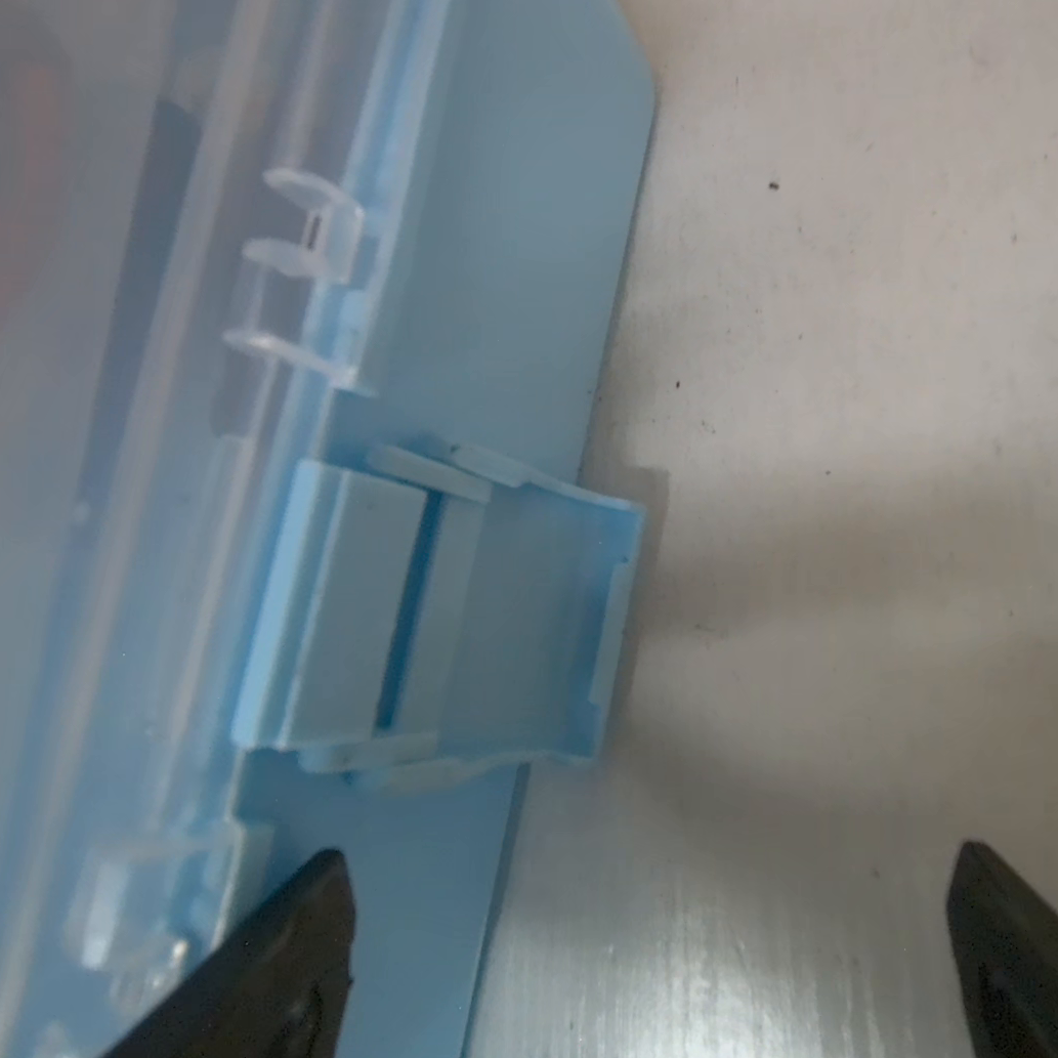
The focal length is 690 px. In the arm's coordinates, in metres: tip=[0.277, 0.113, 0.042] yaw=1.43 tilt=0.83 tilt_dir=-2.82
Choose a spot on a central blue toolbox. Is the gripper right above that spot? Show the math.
Central blue toolbox: pixel (191, 463)
Spot straight below the gripper: (705, 852)
Offset right in the image ≈ -0.033 m
Offset up in the image ≈ 0.049 m
Image right, in the arm's axes = (cos(yaw), sin(yaw)) = (cos(1.43), sin(1.43)) = (0.140, 0.990)
Image up, in the arm's axes = (-sin(yaw), cos(yaw)) = (-0.990, 0.140)
Move = offset right × image right + offset up × image up = -0.033 × (0.140, 0.990) + 0.049 × (-0.990, 0.140) = (-0.053, -0.026) m
Target = tip + move = (0.277, 0.113) + (-0.053, -0.026) = (0.224, 0.087) m
Length of the move = √((-0.053)² + (-0.026)²) = 0.059 m
Lined up (within 0.02 m)? 0.059 ≥ 0.02, so no
